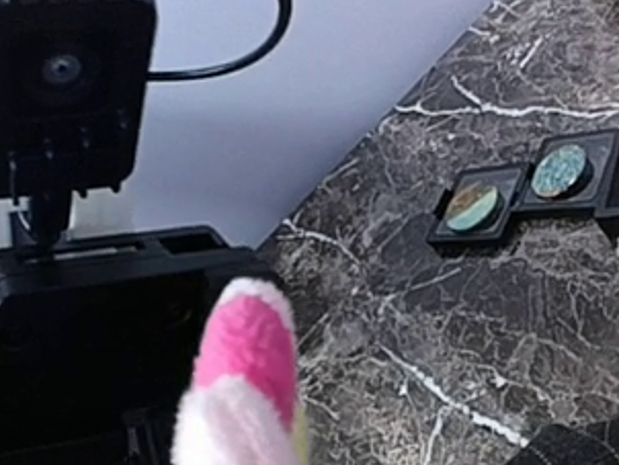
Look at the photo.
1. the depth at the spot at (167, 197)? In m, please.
~0.69 m.
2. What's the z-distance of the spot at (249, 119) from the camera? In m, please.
~0.69 m.
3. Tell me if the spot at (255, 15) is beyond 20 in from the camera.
Yes.
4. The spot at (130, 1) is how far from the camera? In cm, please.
~12 cm.
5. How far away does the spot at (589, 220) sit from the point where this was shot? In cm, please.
~42 cm.
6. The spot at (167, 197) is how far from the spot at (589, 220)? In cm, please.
~42 cm.
